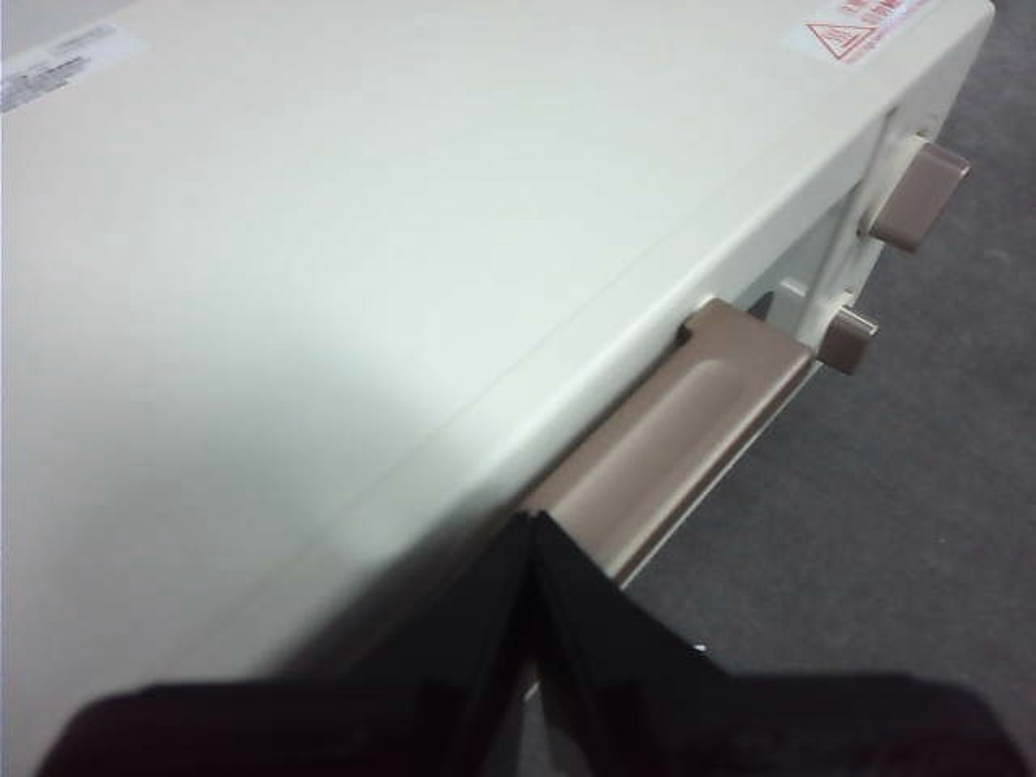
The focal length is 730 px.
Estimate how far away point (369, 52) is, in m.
0.210
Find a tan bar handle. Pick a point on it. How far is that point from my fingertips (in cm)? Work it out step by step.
Where the fingertips would meet: at (535, 566), depth ≈ 12.3 cm
Tan bar handle: at (679, 428), depth ≈ 15.2 cm
Forward = object depth - fingertip depth = 15.2 - 12.3 = 2.9 cm
Right of the fingertips ≈ 3.0 cm
Down from the fingertips ≈ -2.2 cm
Distance = √(forward² + right² + down²) = √(2.9² + 3.0² + (-2.2)²) = 4.7 cm
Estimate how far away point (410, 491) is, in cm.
13.1
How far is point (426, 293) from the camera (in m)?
0.157
